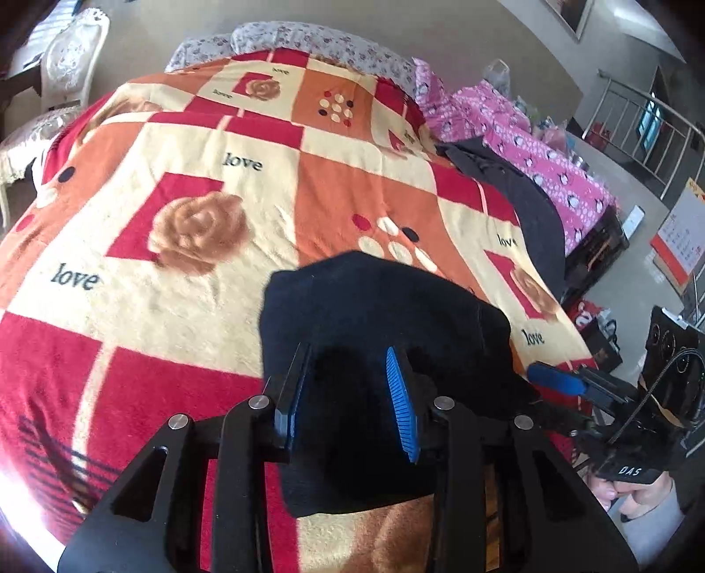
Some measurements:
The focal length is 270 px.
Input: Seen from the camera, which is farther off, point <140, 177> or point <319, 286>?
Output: Point <140, 177>.
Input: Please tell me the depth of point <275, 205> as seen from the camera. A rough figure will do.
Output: 29cm.
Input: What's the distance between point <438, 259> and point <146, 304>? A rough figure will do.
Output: 32cm.
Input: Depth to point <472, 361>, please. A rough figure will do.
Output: 16cm.
